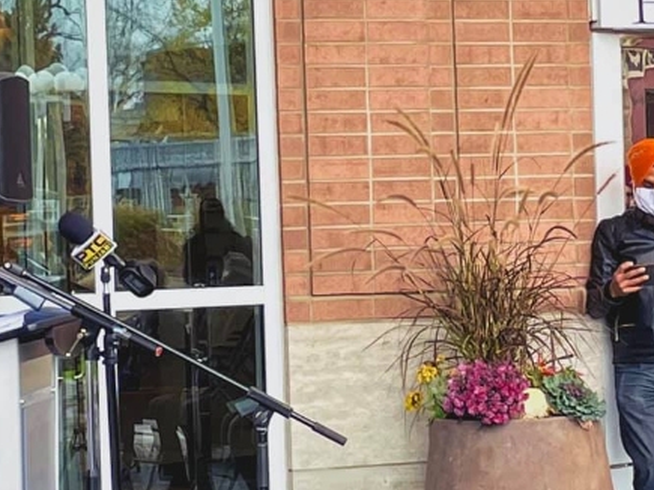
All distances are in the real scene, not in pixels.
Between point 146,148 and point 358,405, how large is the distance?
1.36 metres

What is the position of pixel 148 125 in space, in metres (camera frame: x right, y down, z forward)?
(-0.73, -0.48, 8.41)

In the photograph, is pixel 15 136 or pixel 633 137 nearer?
pixel 15 136

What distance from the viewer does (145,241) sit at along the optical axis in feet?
27.4

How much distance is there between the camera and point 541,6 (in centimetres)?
874

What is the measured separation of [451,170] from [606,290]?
0.83m

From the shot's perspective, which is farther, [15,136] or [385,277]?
[385,277]

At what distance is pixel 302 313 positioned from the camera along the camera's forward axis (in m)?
8.40

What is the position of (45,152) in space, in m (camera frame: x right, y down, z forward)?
(-1.12, -0.37, 8.30)

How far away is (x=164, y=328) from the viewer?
838cm

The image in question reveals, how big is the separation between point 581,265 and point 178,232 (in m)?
1.74

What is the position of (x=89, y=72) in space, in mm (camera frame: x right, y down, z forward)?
(-952, -690, 8338)

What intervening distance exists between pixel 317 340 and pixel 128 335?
12.6 feet

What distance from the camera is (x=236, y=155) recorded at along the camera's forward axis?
8.53m

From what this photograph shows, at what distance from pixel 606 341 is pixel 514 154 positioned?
0.90 metres

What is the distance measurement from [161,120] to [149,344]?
3886mm

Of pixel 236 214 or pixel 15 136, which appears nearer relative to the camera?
pixel 15 136

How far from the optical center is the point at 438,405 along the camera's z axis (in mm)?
8205

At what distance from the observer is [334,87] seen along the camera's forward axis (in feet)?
27.7

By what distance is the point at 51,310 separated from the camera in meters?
5.02

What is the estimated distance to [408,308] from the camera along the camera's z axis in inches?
334
